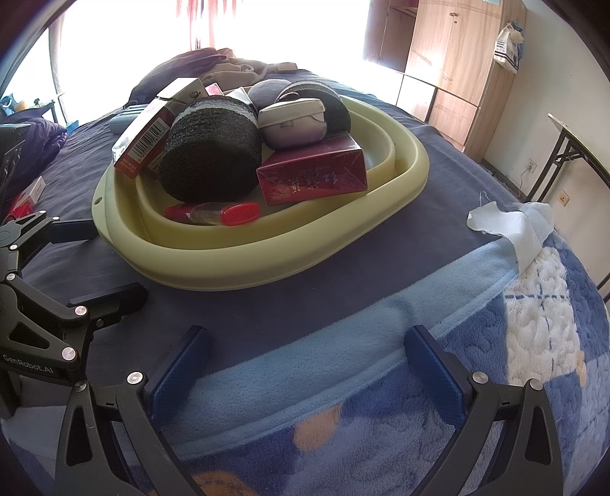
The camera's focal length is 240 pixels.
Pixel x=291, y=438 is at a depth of 7.4 cm.
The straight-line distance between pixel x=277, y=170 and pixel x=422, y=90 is 176.6 cm.
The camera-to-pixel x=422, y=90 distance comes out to 119.9 cm.
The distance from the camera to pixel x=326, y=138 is 13.9 cm.
